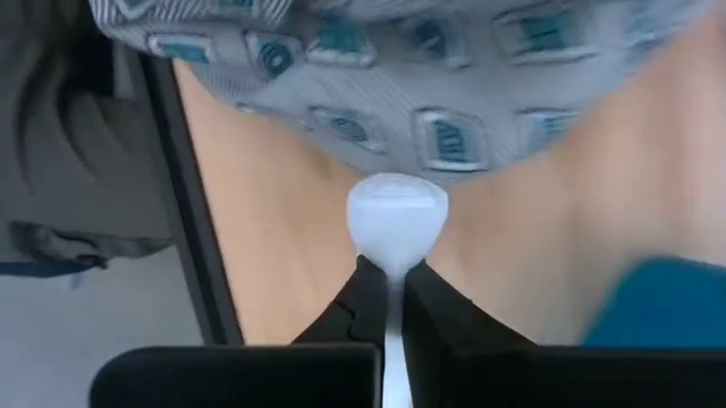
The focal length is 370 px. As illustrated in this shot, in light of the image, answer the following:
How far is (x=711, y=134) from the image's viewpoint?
151mm

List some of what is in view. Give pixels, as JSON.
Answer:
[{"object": "grey-blue cloth", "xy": [455, 125]}]

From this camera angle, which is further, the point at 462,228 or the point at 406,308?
the point at 462,228

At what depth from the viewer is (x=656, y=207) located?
0.157 metres

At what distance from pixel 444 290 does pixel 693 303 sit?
0.132 meters

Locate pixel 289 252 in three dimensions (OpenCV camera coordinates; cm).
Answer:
(-3.3, 2.2, 17.5)

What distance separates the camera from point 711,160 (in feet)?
0.500

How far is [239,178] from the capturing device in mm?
172

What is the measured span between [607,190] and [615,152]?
0.66 inches

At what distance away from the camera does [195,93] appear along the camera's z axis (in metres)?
0.168

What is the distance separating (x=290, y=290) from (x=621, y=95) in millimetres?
169

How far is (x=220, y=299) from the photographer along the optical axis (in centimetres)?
17.8

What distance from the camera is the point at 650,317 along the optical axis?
0.496 ft

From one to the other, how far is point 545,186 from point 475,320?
11.4 centimetres

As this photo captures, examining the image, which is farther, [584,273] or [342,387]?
[584,273]

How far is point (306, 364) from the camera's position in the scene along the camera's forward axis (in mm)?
35

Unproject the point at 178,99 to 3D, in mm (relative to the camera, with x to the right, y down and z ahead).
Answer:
(-83, -49, 168)
